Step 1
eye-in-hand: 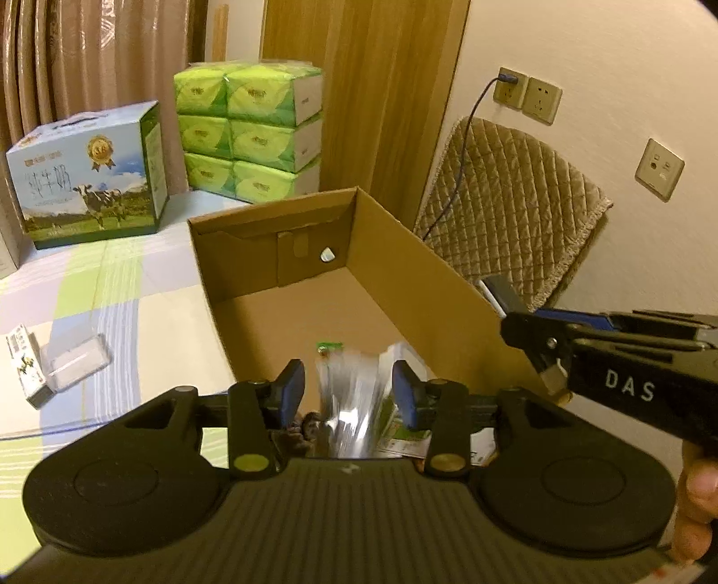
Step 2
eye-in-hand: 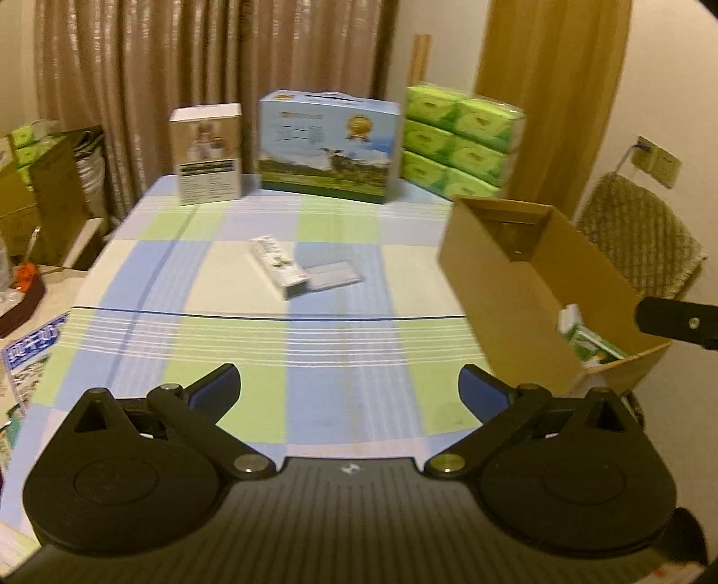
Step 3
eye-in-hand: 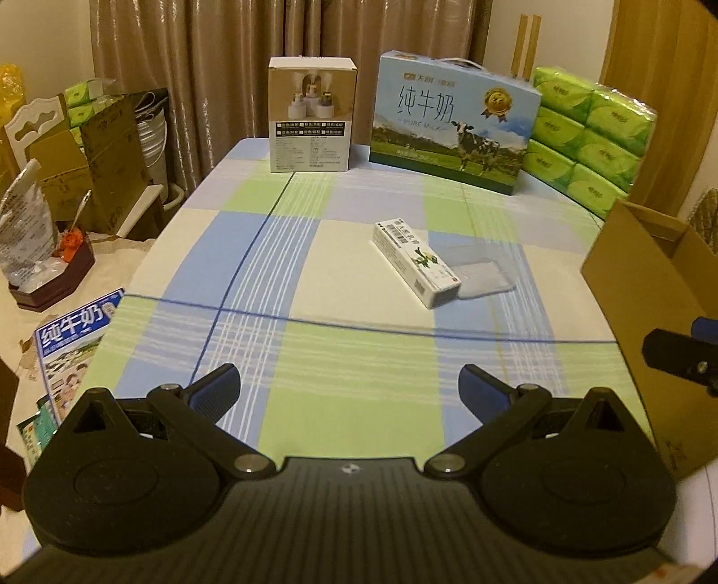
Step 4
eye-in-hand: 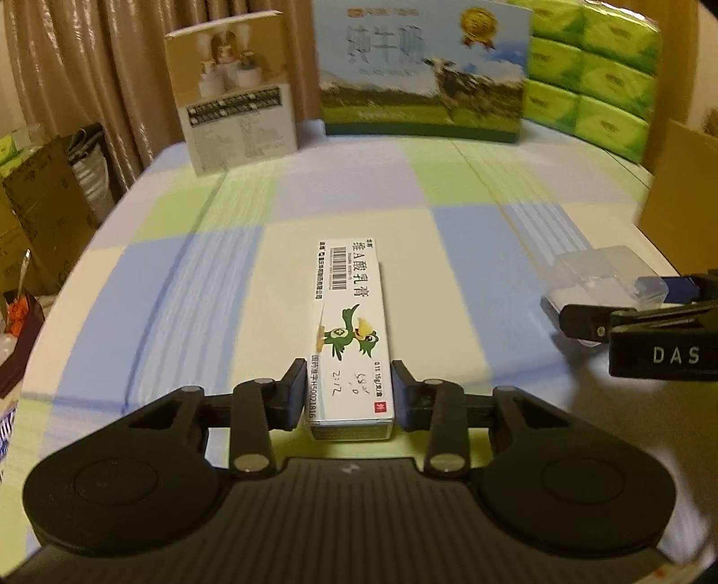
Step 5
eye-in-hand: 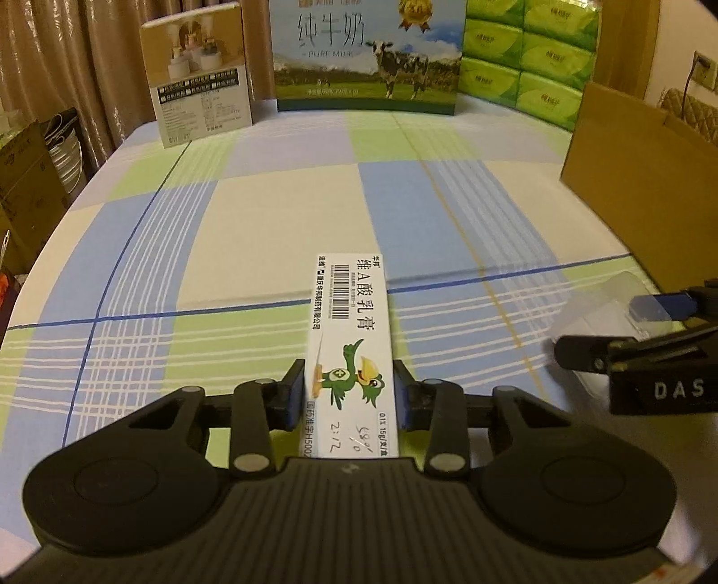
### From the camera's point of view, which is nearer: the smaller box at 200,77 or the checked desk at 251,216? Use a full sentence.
In this photo, of the smaller box at 200,77 and the checked desk at 251,216, the one closer to the camera is the checked desk.

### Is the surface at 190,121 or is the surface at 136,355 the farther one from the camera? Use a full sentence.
Measured from the camera, the farther of the surface at 190,121 and the surface at 136,355 is the surface at 190,121.

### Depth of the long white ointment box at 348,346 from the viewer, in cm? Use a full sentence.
As far as I can tell, the long white ointment box at 348,346 is 15 centimeters from the camera.

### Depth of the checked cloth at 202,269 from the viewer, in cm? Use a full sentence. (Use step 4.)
The checked cloth at 202,269 has a depth from the camera of 25 centimeters.

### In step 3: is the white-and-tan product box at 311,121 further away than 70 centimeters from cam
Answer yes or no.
no

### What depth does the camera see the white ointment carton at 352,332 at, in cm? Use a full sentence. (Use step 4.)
Seen from the camera, the white ointment carton at 352,332 lies at a depth of 15 centimeters.

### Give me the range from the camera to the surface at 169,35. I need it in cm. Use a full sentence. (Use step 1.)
The surface at 169,35 is at a depth of 88 centimeters.

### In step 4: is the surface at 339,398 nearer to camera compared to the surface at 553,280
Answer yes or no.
yes

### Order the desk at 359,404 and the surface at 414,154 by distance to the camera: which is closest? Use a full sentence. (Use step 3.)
Of the desk at 359,404 and the surface at 414,154, nearest the camera position is the desk at 359,404.

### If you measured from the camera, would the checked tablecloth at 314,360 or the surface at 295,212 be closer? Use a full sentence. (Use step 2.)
From the camera's viewpoint, the closer of the checked tablecloth at 314,360 and the surface at 295,212 is the checked tablecloth at 314,360.

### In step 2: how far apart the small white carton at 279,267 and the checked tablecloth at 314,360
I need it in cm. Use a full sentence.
As the crow flies, the small white carton at 279,267 to the checked tablecloth at 314,360 is 15 centimeters.

